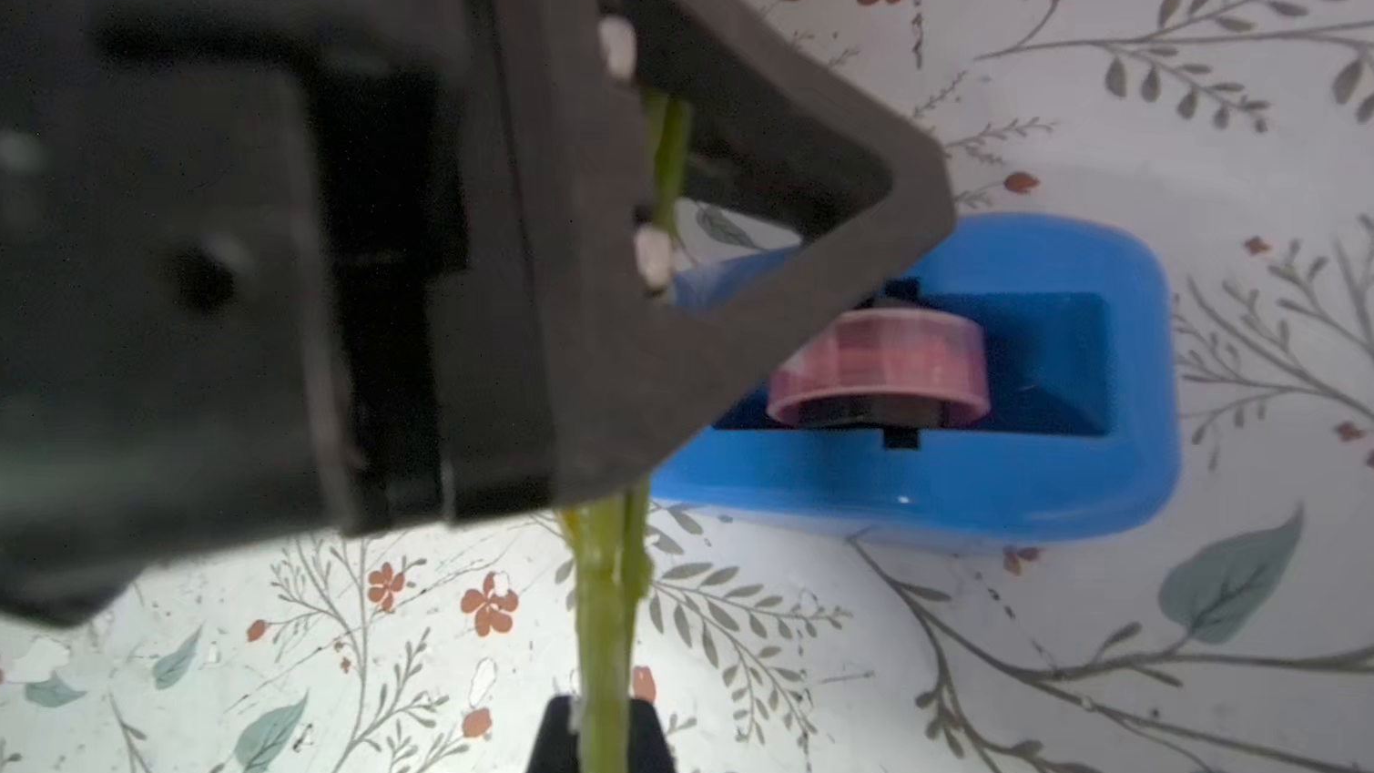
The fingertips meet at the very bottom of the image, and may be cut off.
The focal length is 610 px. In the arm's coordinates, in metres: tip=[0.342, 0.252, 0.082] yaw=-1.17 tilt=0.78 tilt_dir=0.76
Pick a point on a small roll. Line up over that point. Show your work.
Small roll: pixel (885, 352)
Where the gripper would land: (688, 670)
Gap right in the picture ≈ 0.047 m
Gap up in the picture ≈ 0.056 m
Picture right, in the arm's axes = (cos(yaw), sin(yaw)) = (cos(-1.17), sin(-1.17)) = (0.390, -0.921)
Picture up, in the arm's axes = (-sin(yaw), cos(yaw)) = (0.921, 0.390)
Move = gap right × picture right + gap up × picture up = 0.047 × (0.390, -0.921) + 0.056 × (0.921, 0.390) = (0.070, -0.021) m
New position = tip + move = (0.342, 0.252) + (0.070, -0.021) = (0.412, 0.231) m
Length of the move = √(0.070² + (-0.021)²) = 0.073 m
Already lined up (within 0.02 m)? 0.073 ≥ 0.02, so no
